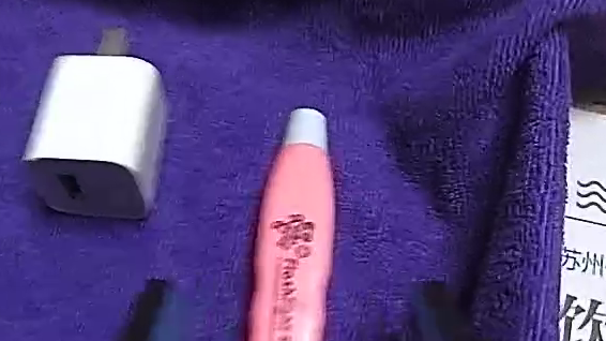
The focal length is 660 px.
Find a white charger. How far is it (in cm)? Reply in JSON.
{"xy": [94, 151], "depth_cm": 13.3}
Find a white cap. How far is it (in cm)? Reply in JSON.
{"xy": [308, 128], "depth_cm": 15.5}
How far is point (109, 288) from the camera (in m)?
0.143
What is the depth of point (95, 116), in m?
0.138
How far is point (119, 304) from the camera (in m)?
0.141
